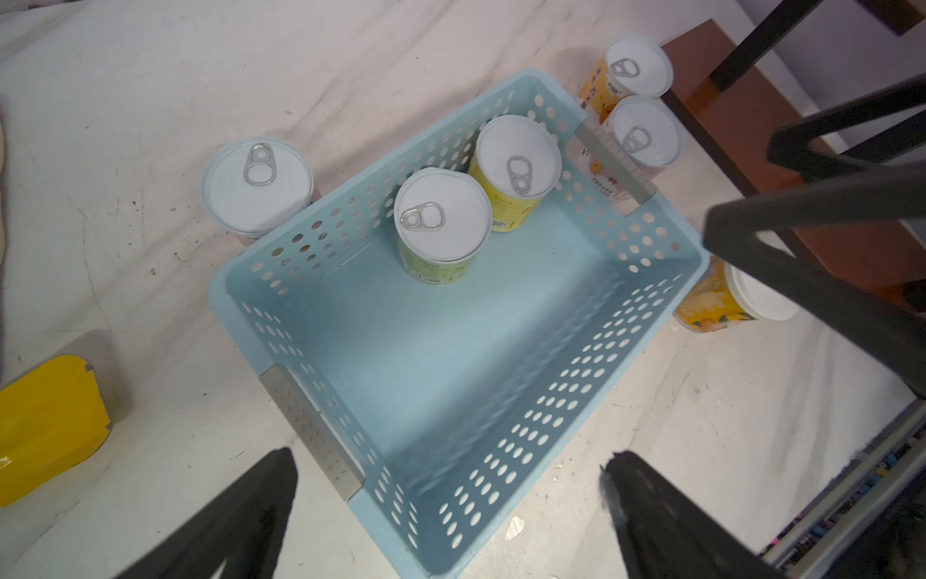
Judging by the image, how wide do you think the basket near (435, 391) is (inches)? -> 12 in
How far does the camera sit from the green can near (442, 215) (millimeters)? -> 247 mm
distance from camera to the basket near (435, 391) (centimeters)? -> 27 cm
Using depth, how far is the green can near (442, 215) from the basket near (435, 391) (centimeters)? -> 13 cm
